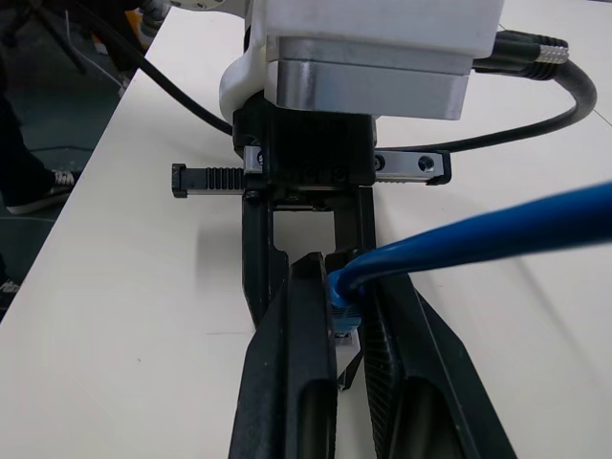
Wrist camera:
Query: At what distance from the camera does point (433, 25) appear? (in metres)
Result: roughly 0.070 metres
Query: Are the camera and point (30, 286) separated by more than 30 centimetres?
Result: no
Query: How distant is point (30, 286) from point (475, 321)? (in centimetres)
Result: roughly 19.9 centimetres
